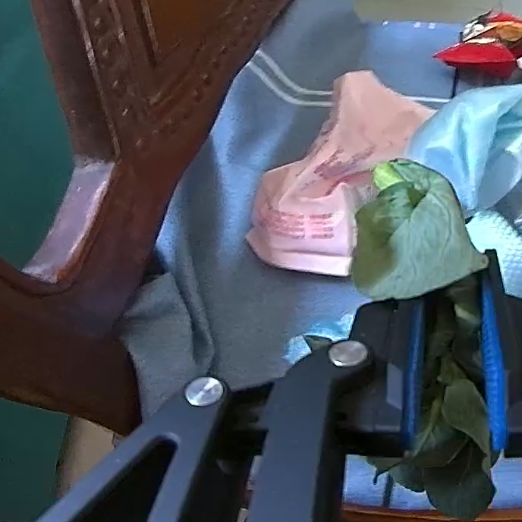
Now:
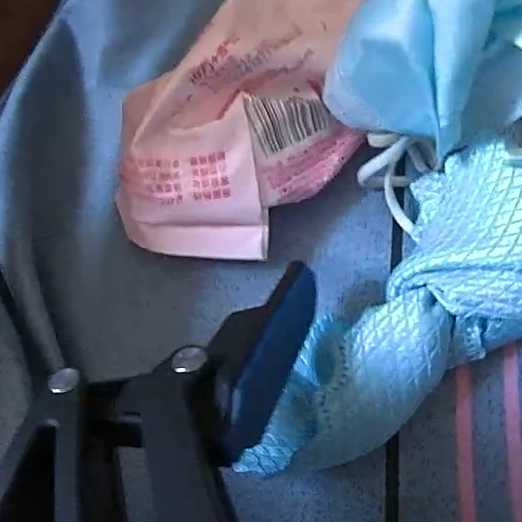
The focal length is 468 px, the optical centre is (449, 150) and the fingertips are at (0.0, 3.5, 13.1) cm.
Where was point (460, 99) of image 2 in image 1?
[478, 179]
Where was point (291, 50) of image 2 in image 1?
[371, 159]
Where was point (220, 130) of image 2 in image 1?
[330, 201]
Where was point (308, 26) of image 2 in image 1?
[380, 144]
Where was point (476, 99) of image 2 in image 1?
[485, 181]
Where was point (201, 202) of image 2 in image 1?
[315, 240]
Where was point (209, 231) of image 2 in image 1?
[317, 257]
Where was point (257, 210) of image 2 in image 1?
[347, 248]
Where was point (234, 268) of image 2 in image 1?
[326, 281]
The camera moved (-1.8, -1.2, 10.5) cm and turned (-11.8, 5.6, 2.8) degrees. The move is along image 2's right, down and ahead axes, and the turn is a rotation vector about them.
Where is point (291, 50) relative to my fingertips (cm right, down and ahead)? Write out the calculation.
In image 1: (371, 159)
Lens distortion: too large to triangulate
Depth ≈ 13.6 cm
Right of the camera ≈ -4.9 cm
Down from the camera ≈ -3.1 cm
From the fingertips = (right, down, depth) − fingertips = (-4.9, -3.1, 13.6) − (0.0, 3.5, 13.1) = (-4.9, -6.6, 0.5) cm
Between the fingers? no
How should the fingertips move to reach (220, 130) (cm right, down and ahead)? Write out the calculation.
In image 1: (330, 201)
Lens distortion: too large to triangulate
Depth ≈ 12.2 cm
Right of the camera ≈ -6.5 cm
Down from the camera ≈ -0.6 cm
From the fingertips = (right, down, depth) − fingertips = (-6.5, -0.6, 12.2) − (0.0, 3.5, 13.1) = (-6.5, -4.1, -0.9) cm
Between the fingers? no
